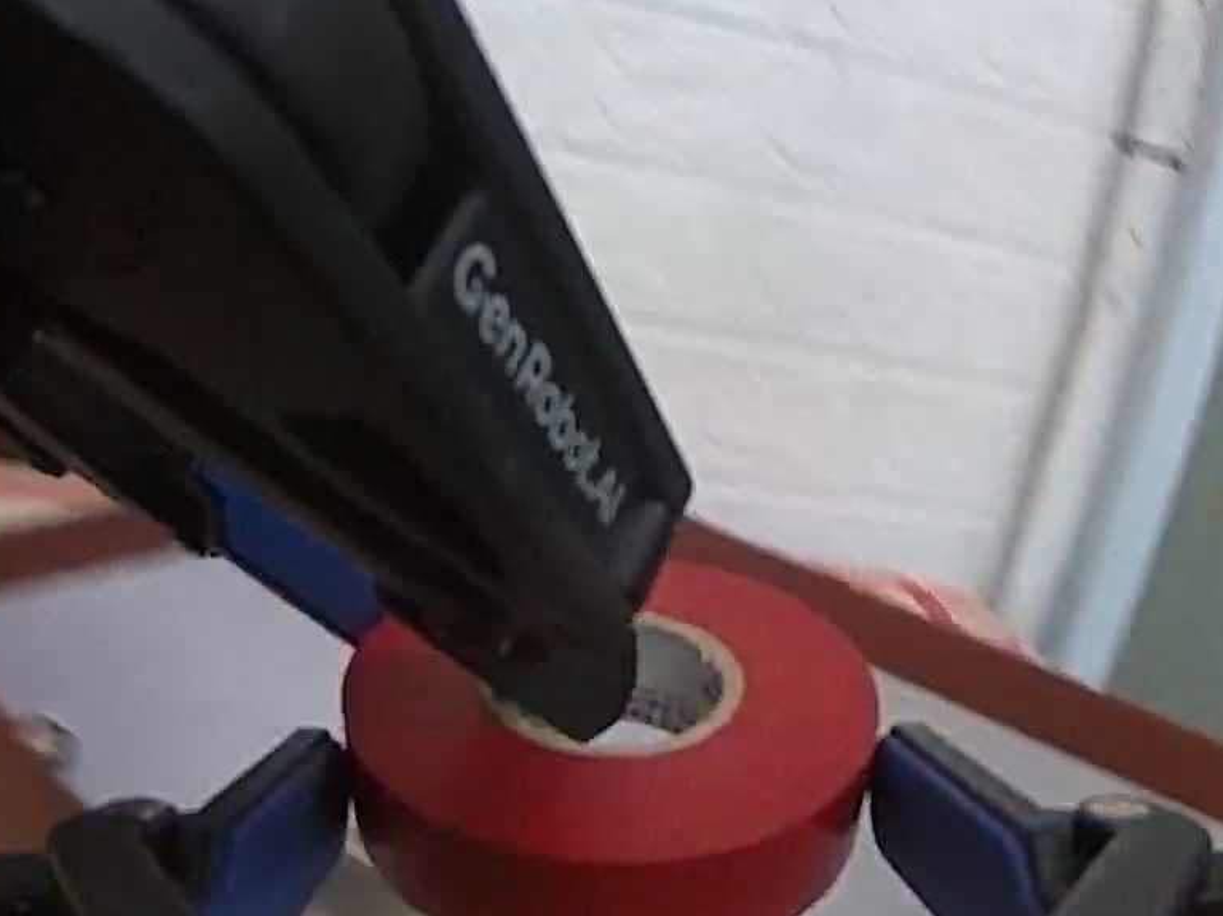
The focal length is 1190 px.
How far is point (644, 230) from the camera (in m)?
0.54
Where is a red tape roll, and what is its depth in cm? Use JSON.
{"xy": [554, 852], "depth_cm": 10.8}
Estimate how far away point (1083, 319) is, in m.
0.60
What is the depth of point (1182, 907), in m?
0.07
